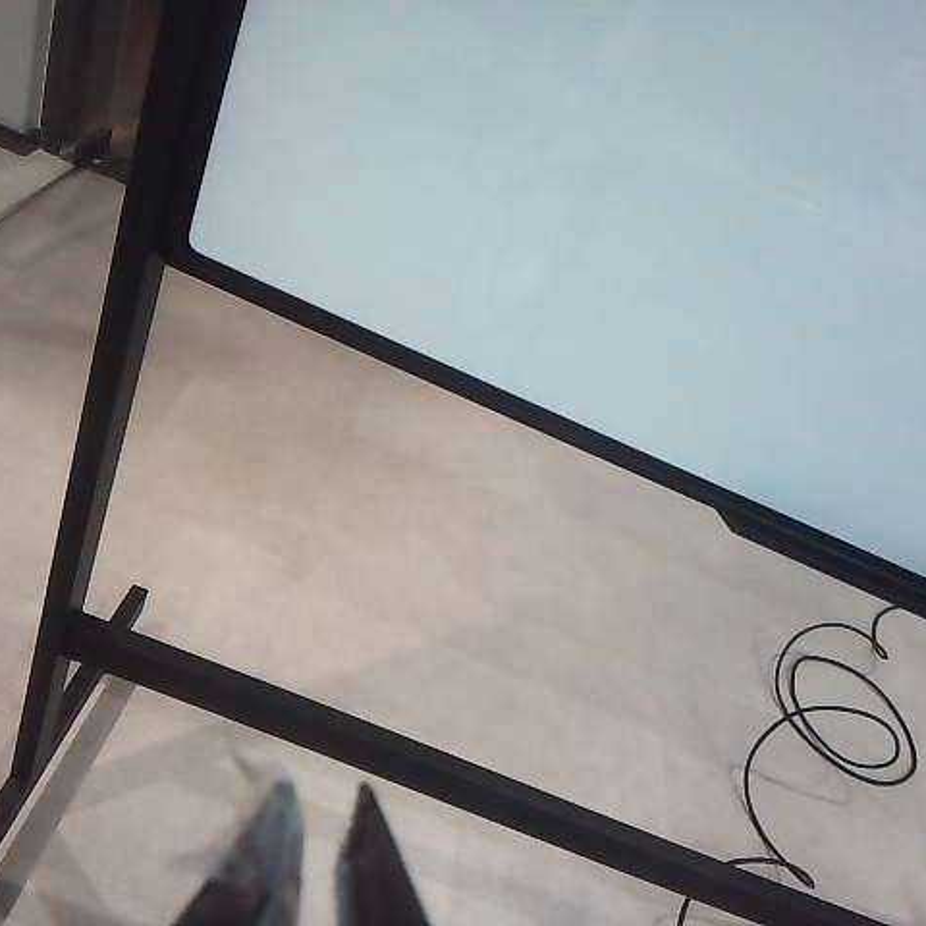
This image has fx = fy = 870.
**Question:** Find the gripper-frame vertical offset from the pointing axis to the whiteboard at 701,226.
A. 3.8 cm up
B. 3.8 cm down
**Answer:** B. 3.8 cm down

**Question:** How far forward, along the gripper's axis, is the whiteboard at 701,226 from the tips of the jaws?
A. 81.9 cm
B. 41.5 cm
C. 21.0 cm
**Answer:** B. 41.5 cm

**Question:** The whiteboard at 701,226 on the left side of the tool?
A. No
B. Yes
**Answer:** A. No

